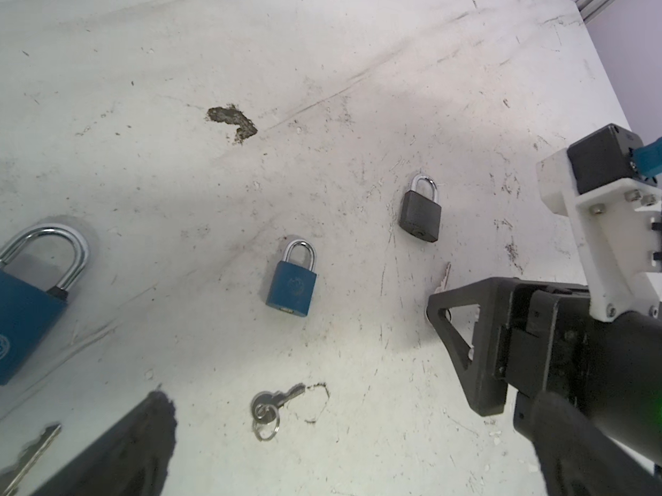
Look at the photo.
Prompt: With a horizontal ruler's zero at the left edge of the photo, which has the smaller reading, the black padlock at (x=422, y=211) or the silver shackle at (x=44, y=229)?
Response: The silver shackle

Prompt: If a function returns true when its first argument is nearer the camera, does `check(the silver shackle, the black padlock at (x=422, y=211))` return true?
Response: Yes

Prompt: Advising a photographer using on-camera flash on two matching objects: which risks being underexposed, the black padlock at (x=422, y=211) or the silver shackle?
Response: The black padlock

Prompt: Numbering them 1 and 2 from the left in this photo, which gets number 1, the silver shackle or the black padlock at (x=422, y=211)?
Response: The silver shackle

